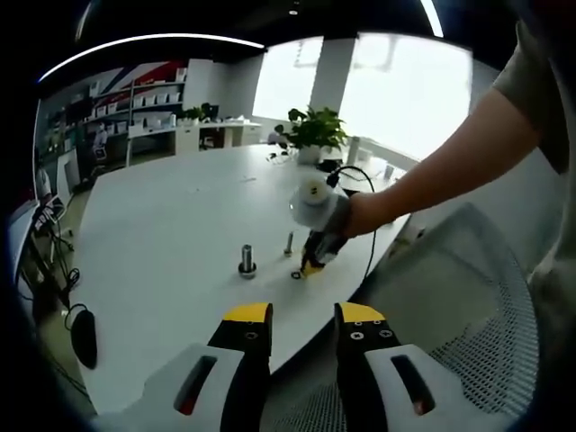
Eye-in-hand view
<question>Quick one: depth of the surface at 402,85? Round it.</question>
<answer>About 184 cm.</answer>
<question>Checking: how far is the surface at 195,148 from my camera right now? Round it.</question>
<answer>I'd say 252 cm.</answer>
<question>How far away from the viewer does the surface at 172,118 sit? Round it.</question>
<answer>It's roughly 226 cm from the lens.</answer>
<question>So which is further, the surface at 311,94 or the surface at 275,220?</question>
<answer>The surface at 311,94 sits farther back.</answer>
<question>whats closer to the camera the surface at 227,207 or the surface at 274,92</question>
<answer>Should be the surface at 227,207.</answer>
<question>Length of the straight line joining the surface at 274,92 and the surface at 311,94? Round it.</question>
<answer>Looks like 106 cm.</answer>
